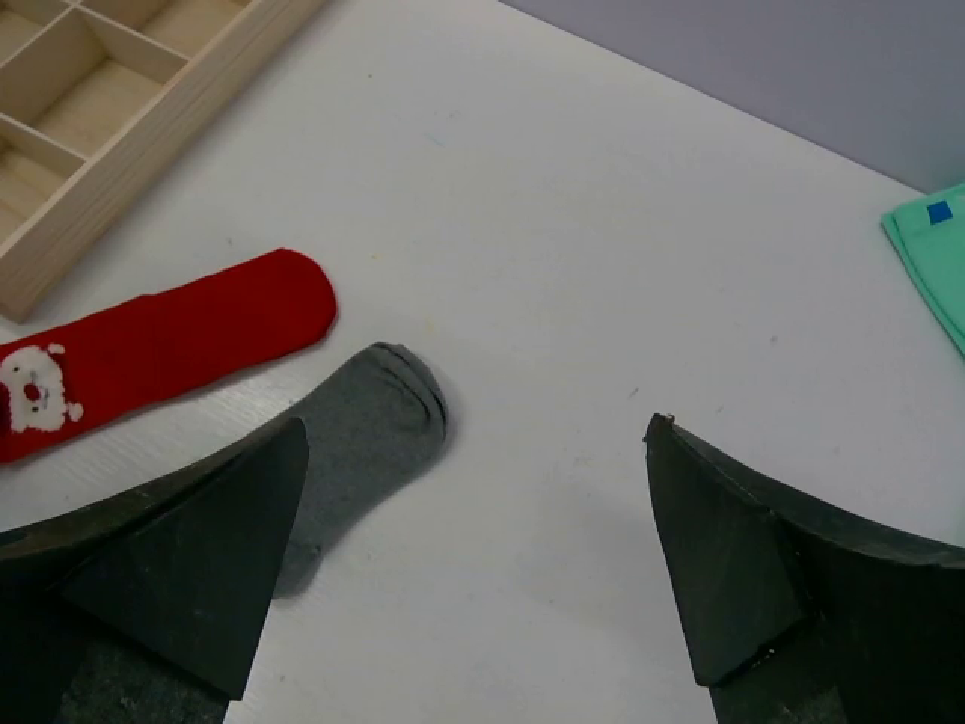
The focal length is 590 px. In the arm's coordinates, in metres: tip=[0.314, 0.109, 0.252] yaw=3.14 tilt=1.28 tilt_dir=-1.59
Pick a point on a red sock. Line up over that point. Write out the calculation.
Red sock: pixel (156, 347)
Going straight down, the gripper lands at: (465, 540)
Offset right in the image ≈ -0.210 m
Offset up in the image ≈ 0.121 m
Image right, in the arm's axes = (cos(yaw), sin(yaw)) = (cos(3.14), sin(3.14)) = (-1.000, 0.002)
Image up, in the arm's axes = (-sin(yaw), cos(yaw)) = (-0.002, -1.000)
Move = offset right · image right + offset up · image up = -0.210 · (-1.000, 0.002) + 0.121 · (-0.002, -1.000) = (0.210, -0.121) m
New position = tip + move = (0.314, 0.109) + (0.210, -0.121) = (0.524, -0.012) m
Distance to move = √(0.210² + (-0.121)²) = 0.242 m
Lined up already (within 0.02 m)? 0.242 ≥ 0.02, so no
